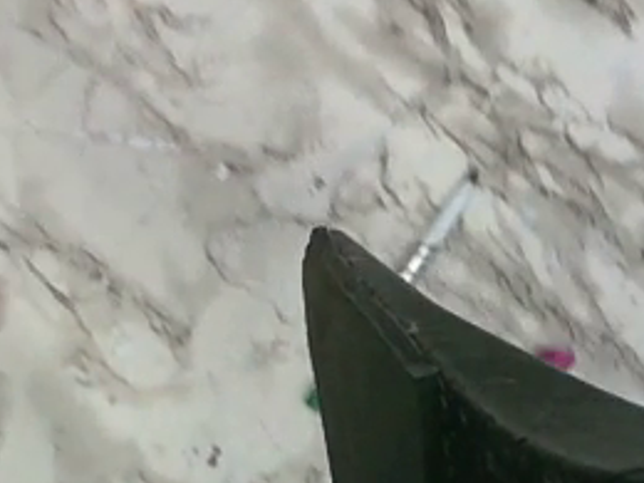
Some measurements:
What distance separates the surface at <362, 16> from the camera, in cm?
48.3 cm, roughly.
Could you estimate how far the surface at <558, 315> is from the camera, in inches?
About 19.2 in.
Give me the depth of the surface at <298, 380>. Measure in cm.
It's 47.1 cm away.
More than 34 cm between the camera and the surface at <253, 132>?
Yes.
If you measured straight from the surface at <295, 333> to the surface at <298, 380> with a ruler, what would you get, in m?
approx 0.022 m
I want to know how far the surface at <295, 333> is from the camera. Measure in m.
Around 0.472 m.
